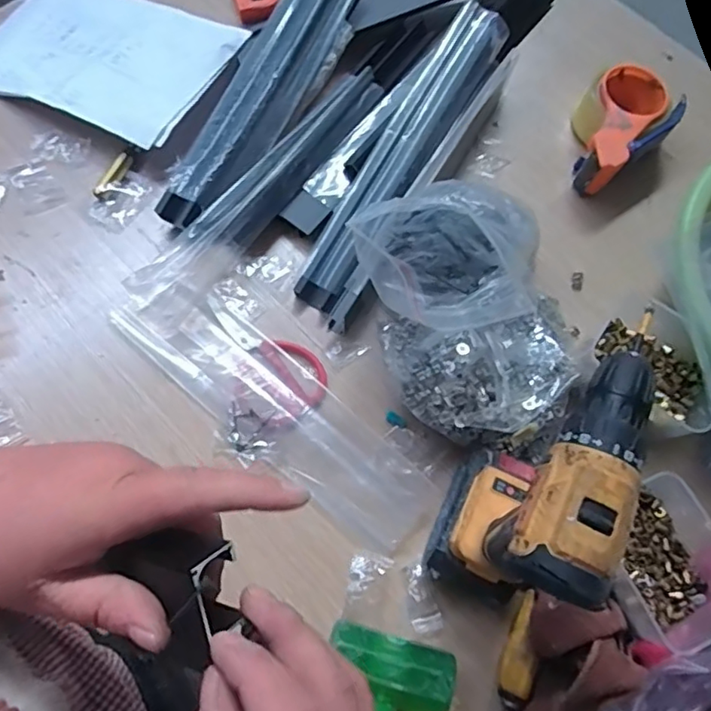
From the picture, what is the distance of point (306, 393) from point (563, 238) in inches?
13.82

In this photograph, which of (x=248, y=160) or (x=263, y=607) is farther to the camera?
(x=248, y=160)

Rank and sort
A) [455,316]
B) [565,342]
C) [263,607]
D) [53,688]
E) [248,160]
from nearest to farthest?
[263,607] → [53,688] → [455,316] → [565,342] → [248,160]

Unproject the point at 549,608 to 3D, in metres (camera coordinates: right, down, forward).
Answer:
(0.162, 0.212, 0.483)

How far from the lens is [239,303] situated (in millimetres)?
621

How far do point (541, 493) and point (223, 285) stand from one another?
16.47 inches

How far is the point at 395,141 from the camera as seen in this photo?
643 millimetres

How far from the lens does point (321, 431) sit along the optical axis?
57.0 cm

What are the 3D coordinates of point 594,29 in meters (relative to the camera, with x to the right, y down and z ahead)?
(0.326, -0.444, 0.787)

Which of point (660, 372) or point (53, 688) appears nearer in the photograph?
point (53, 688)

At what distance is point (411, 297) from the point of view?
50.6cm

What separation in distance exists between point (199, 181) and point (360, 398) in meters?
0.294

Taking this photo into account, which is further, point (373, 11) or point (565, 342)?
point (373, 11)

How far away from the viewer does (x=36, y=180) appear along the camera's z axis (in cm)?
67.3

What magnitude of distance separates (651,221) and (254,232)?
0.460 m

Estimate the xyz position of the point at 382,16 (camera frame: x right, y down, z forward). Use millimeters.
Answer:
(34, -427, 728)

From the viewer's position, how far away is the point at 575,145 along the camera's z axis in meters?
0.722

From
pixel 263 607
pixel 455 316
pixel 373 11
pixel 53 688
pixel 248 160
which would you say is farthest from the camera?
pixel 373 11

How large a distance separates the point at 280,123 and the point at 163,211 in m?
0.170

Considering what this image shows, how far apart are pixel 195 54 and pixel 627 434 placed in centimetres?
65.9

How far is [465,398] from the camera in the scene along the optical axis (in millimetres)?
538

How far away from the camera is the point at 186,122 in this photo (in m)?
0.658

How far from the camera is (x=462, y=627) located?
53.0cm
